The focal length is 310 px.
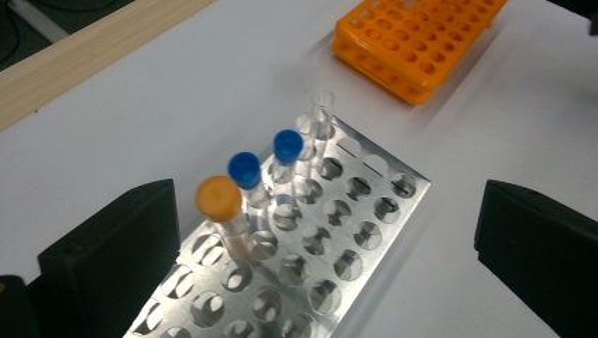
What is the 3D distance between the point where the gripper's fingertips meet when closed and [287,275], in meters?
0.089

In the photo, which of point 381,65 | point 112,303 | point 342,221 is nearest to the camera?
point 112,303

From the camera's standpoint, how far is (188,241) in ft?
0.605

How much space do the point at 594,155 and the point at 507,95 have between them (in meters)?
0.110

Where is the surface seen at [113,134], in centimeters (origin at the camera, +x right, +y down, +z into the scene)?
(-17.8, -3.3, 29.3)

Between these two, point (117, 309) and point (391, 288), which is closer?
point (117, 309)

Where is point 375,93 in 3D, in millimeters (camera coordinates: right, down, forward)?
(89, -85, 346)

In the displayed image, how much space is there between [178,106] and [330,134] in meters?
0.176

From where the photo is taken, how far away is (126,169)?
0.913ft

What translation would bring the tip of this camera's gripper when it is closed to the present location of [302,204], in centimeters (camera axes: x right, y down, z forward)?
(-0.7, 1.7, 8.8)

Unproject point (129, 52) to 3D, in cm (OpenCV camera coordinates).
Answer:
(-20.5, -14.1, 36.9)

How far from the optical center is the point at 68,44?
369 millimetres

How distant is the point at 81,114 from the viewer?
0.300m

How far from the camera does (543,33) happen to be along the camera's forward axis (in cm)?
42.4

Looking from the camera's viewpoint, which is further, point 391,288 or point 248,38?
point 248,38

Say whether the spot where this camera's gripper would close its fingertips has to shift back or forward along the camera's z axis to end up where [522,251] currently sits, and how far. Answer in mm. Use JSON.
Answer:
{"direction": "back", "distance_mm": 39}

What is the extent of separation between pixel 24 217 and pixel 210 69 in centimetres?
21.8

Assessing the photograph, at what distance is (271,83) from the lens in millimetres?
339

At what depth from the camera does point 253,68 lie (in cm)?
34.7

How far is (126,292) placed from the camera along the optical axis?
0.065 m

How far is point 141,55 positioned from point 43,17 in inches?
53.39

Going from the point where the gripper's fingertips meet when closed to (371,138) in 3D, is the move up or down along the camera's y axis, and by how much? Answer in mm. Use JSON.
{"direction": "up", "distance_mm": 38}

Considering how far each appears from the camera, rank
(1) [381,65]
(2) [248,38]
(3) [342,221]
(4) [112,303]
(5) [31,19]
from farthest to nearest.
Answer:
(5) [31,19]
(2) [248,38]
(1) [381,65]
(3) [342,221]
(4) [112,303]

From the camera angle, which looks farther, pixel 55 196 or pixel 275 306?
pixel 55 196

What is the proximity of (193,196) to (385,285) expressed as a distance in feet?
0.597

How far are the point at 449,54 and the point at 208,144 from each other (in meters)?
0.264

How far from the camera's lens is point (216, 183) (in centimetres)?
14.4
